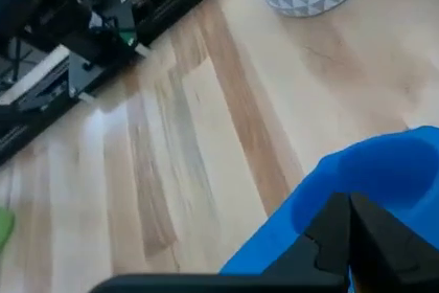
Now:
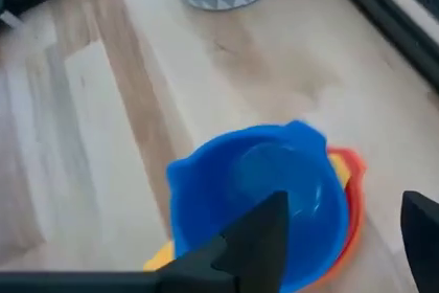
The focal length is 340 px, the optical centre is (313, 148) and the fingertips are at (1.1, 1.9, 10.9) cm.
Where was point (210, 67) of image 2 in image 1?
[306, 73]
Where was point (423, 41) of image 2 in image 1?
out of view
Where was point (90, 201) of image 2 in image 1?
[209, 203]
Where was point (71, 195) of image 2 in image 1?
[195, 198]
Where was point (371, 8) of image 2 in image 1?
out of view
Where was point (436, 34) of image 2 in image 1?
out of view
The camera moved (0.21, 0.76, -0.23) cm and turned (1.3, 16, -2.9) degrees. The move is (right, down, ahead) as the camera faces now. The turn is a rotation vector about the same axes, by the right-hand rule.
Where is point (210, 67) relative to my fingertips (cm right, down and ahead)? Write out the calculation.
Match in image 1: (306, 73)
Lens distortion: small
Without the rotation = (306, 73) rotated by (-1.3, -16, 2.9) degrees = (212, 75)
Parallax in y = 75 - 67 = 8 px, too small to triangulate
Depth ≈ 30.6 cm
Right of the camera = (x - centre x) * depth / focal length = (210 - 313) * 30.6 / 340 = -9.3 cm
Down from the camera = (y - centre y) * depth / focal length = (67 - 148) * 30.6 / 340 = -7.3 cm
From the fingertips = (right, down, depth) - fingertips = (-9.3, -7.3, 30.6) - (1.1, 1.9, 10.9) = (-10.4, -9.2, 19.7) cm
If I closed now, would that point be between the fingertips? no
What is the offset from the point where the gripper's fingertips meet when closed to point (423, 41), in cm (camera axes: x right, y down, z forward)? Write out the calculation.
Match in image 1: out of view, so can't triangulate
Depth ≈ 25.8 cm
Right of the camera ≈ 8.5 cm
Down from the camera ≈ -8.2 cm
From the fingertips = (right, down, depth) - fingertips = (8.5, -8.2, 25.8) - (1.1, 1.9, 10.9) = (7.4, -10.1, 14.9) cm
If I closed now, would that point be between the fingertips? no
